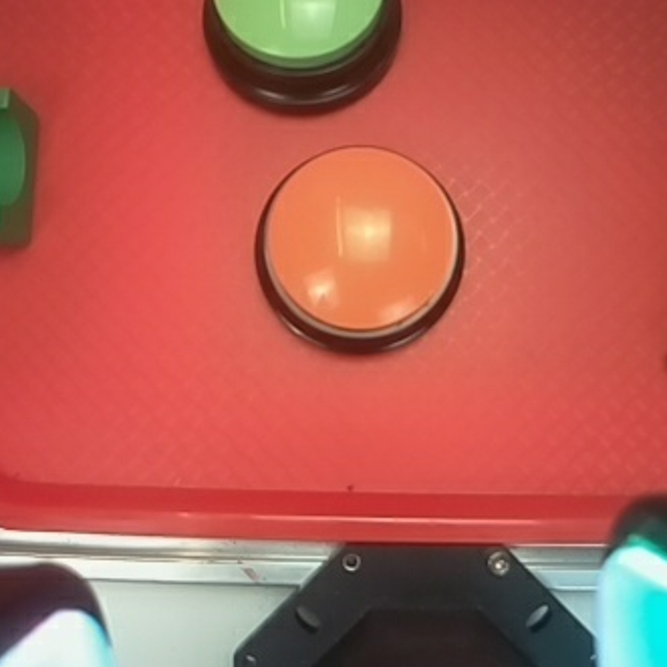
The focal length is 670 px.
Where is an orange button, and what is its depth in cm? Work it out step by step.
Position in the image: (355, 244)
Endpoints: (258, 249), (464, 249)
Apparent span = 464 - 258 = 206 px
Actual span: about 7.9 cm
Depth = focal length * actual span / apparent span = 670 * 7.9 / 206 = 25.7 cm
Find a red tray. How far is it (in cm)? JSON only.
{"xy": [599, 456], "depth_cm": 28.6}
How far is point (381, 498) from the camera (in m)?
0.280
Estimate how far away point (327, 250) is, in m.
0.254
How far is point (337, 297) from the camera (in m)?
0.254
